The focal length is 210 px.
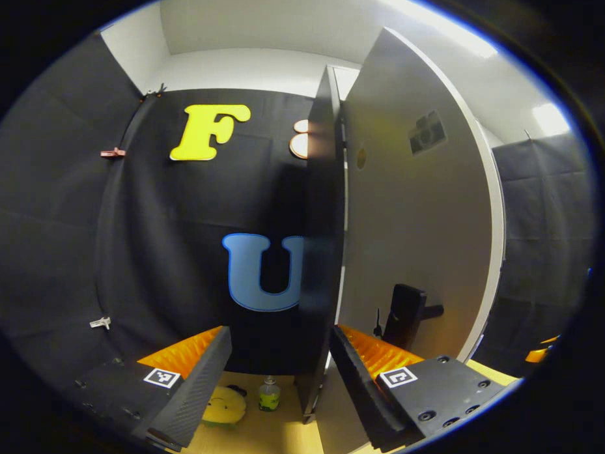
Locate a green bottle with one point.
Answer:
(269, 395)

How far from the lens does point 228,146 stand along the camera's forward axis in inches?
26.23

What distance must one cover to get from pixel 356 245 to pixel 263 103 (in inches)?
30.58

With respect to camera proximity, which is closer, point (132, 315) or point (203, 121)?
point (132, 315)

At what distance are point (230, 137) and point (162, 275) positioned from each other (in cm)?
60.9

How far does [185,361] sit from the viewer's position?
0.257 ft

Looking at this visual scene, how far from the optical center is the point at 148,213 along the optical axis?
0.561m

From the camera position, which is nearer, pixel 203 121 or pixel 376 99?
pixel 376 99

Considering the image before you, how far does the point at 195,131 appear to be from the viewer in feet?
2.078

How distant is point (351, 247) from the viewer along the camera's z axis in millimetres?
338

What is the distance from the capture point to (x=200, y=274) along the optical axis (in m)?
0.598

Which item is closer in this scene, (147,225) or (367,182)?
(367,182)

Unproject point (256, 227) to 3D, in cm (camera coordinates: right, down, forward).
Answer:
(-15.0, 0.2, 66.7)

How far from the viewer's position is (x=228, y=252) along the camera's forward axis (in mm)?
633

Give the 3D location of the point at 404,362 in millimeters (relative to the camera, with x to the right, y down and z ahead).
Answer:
(60, 85, 83)

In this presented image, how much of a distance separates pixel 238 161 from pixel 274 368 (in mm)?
904

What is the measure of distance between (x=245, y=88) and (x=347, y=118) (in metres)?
0.671

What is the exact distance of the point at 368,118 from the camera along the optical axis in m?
0.282

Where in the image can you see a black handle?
(408, 313)
